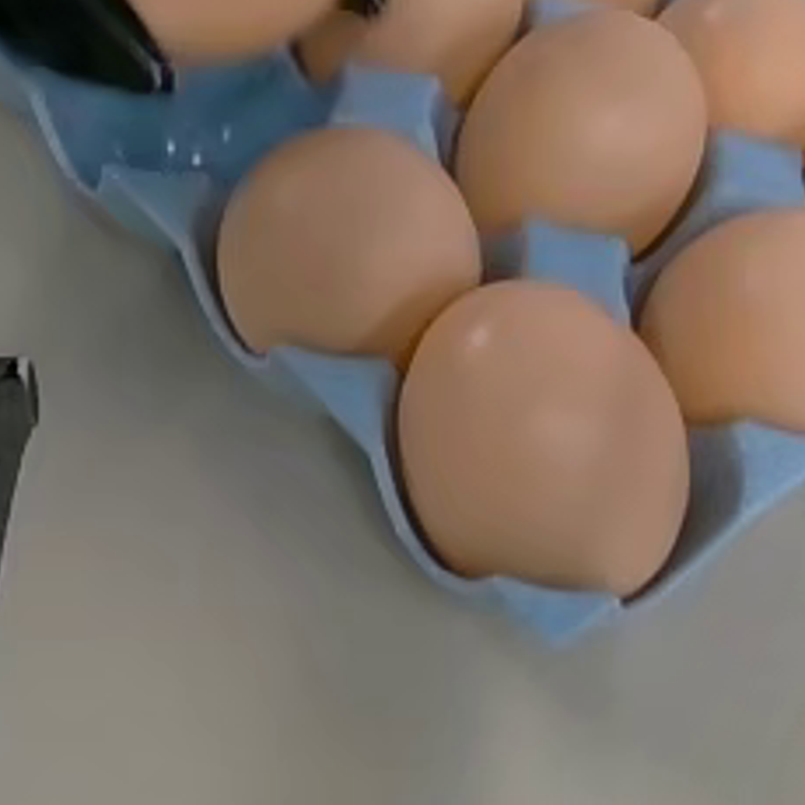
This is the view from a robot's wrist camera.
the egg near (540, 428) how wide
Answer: ~1.6in
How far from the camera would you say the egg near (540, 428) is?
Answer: ~7.4in
